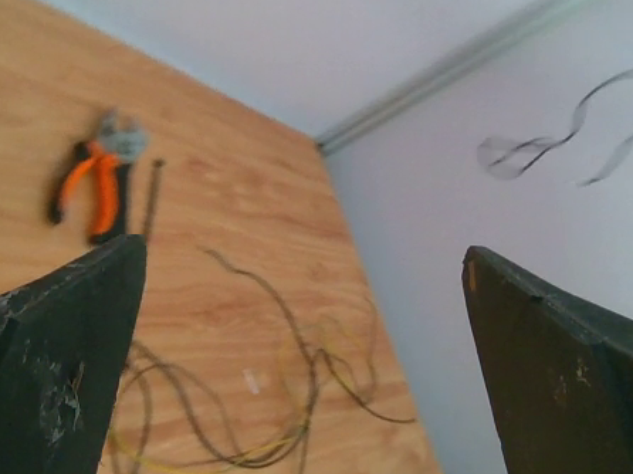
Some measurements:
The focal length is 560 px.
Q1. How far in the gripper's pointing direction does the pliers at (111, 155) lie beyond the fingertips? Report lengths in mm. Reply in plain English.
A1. 268 millimetres.

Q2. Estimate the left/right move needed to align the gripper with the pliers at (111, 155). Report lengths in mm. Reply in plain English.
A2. Roughly 186 millimetres to the left.

